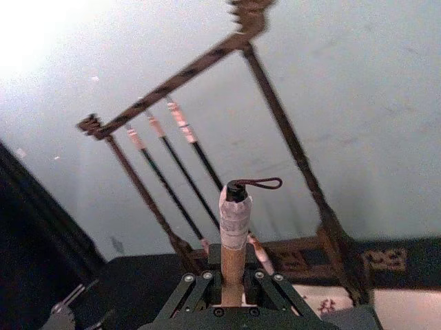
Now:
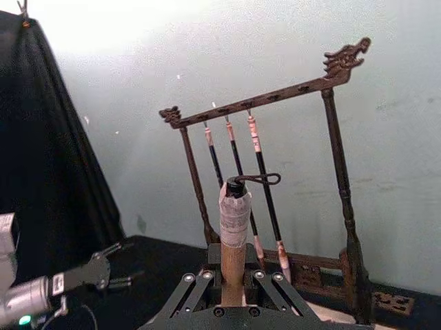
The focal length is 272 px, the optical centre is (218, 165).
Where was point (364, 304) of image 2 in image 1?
[357, 277]
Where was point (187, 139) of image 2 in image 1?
[117, 147]
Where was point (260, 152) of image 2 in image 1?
[196, 142]
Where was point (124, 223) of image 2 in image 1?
[100, 249]
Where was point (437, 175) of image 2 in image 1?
[397, 112]
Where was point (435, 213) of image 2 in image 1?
[404, 153]
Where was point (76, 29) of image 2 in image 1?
out of view
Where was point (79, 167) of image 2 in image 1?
[29, 205]
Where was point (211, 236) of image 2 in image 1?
[179, 245]
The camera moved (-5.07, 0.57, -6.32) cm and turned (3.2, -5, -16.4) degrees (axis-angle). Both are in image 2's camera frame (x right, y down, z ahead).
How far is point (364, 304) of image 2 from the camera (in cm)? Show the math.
Match in image 1: (357, 277)
Lens distortion: small
Corrected for the turn = (357, 277) rotated by (-3.2, 5, 16.4) degrees = (350, 342)
Shift in y = 342 − 304 = 38 px
Pixels from centre = 342 − 165 = 177 px
Depth = (focal length × move down − pixels from centre × move ahead) / shift = (272 × 0.57 − 177 × (-6.32)) / 38 = (155.04 − (-1118.64)) / 38 = 1273.68 / 38 = 33.5 cm
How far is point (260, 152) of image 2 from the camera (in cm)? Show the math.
Match in image 1: (196, 142)
Lens distortion: small
Corrected for the turn = (196, 142) rotated by (-3.2, 5, 16.4) degrees = (225, 155)
Shift in x = 225 − 260 = -35 px
Pixels from centre = 225 − 218 = 7 px
Depth = (focal length × move right − pixels from centre × move ahead) / shift = (272 × (-5.07) − 7 × (-6.32)) / (-35) = (-1379.04 − (-44.24)) / (-35) = -1334.8 / (-35) = 38.1 cm
